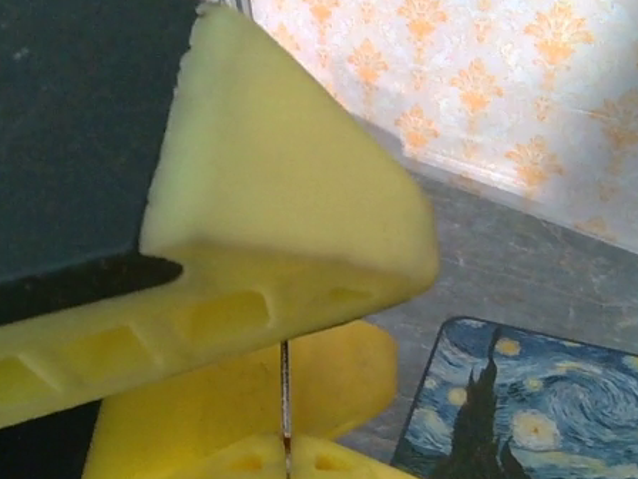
foreground pick, the blue starry box located at 586,444 vs the key located at 286,394 ... the key
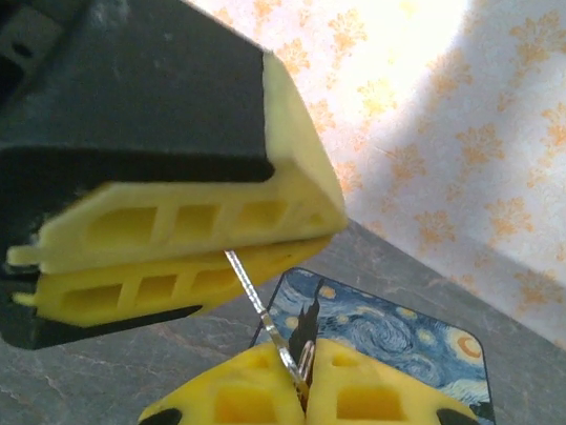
foreground pick, the point at 4,220 vs the point at 325,323 ... the point at 4,220
